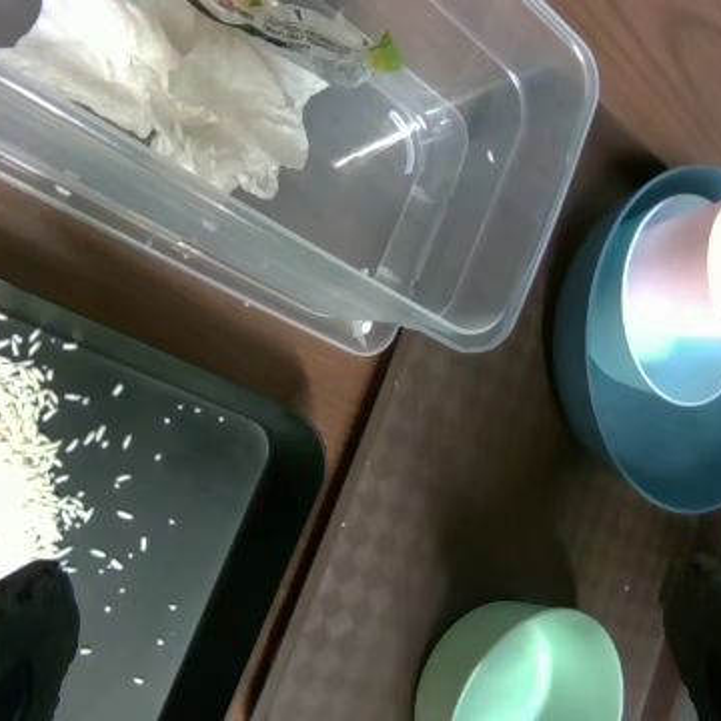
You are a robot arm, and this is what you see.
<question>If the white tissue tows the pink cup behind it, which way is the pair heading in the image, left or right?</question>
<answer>left</answer>
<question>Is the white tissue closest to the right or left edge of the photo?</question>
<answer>left</answer>
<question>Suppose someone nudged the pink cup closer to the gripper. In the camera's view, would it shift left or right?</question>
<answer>left</answer>
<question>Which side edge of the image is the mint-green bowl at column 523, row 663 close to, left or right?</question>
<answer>right</answer>
